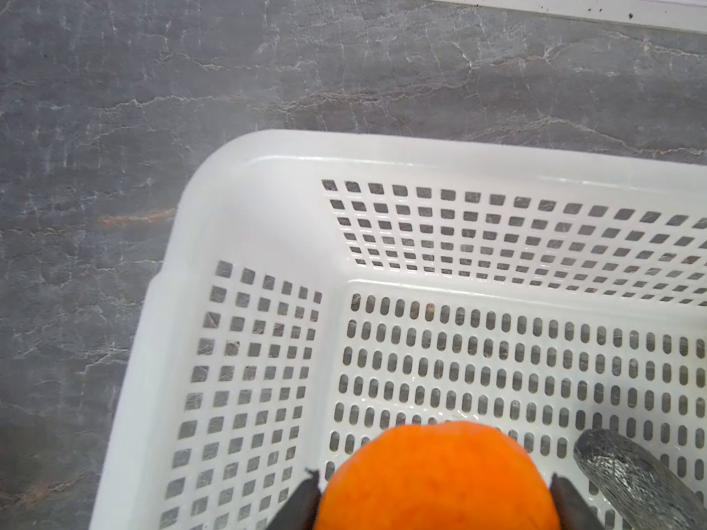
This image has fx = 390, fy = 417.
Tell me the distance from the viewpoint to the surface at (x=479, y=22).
approx. 275 millimeters
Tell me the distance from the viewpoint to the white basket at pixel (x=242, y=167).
approx. 173 millimeters
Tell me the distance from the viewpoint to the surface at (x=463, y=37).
approx. 276 millimeters
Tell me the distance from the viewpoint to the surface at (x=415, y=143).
approx. 154 millimeters
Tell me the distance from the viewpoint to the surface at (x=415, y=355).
approx. 236 millimeters
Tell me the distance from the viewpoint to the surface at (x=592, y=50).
approx. 249 millimeters
